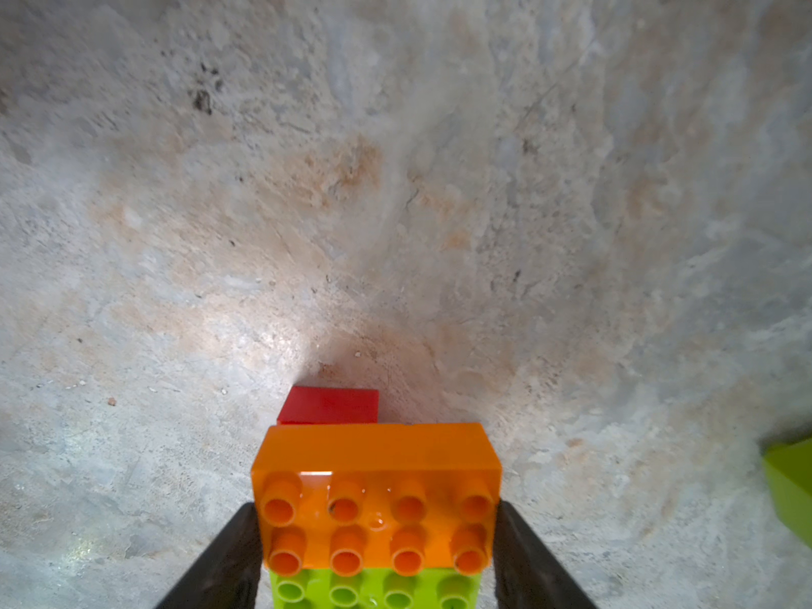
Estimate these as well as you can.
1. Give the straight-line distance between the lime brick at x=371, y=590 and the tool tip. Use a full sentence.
The Euclidean distance from the gripper fingertips to the lime brick at x=371, y=590 is 18 millimetres.
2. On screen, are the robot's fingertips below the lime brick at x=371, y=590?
No.
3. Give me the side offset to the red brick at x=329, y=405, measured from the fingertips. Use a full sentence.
Measured left/right from the fingertips, the red brick at x=329, y=405 sits 15 millimetres left.
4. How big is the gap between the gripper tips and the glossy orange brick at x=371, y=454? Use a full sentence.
The gap between the jaw tips and the glossy orange brick at x=371, y=454 is about 20 millimetres.
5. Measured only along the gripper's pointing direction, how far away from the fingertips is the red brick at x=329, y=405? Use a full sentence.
The red brick at x=329, y=405 lies ahead of the gripper tips, along the gripper axis, by 32 millimetres.
